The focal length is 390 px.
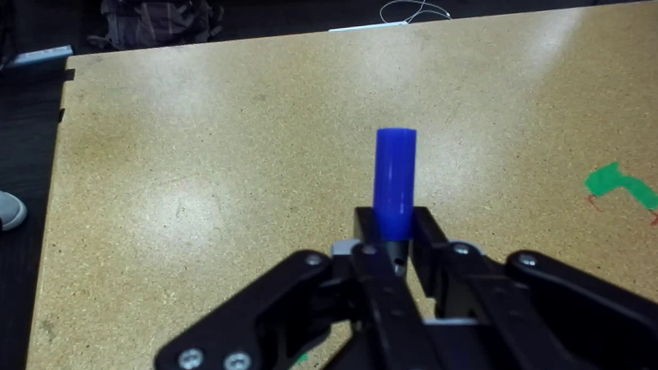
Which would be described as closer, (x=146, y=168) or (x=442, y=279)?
(x=442, y=279)

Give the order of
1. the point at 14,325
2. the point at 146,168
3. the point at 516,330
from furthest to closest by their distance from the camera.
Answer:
the point at 14,325, the point at 146,168, the point at 516,330

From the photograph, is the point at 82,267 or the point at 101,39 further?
the point at 101,39

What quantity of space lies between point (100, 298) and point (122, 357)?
0.053m

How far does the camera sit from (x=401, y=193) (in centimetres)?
15.9

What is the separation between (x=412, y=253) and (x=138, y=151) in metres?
0.333

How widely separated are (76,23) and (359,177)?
1.695 metres

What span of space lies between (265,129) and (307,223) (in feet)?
0.405

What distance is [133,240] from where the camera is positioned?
348 millimetres

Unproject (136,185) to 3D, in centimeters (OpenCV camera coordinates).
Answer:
(-18.7, 0.0, 37.8)

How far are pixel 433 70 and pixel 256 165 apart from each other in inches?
10.25

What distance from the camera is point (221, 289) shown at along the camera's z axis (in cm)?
33.2

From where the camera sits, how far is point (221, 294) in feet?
1.081

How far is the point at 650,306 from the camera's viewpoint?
0.100 m

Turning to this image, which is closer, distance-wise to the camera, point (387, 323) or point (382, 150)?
point (387, 323)

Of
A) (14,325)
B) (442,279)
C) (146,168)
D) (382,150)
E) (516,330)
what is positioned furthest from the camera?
(14,325)

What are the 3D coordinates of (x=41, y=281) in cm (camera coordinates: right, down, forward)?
(-24.0, 8.1, 32.4)

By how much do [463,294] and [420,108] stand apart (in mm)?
378

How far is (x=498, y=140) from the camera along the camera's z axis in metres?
0.443

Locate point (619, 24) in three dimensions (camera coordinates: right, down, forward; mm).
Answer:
(428, -236, 586)

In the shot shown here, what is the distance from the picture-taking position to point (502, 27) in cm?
56.2

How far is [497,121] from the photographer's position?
45.9 centimetres

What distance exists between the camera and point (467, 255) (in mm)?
125
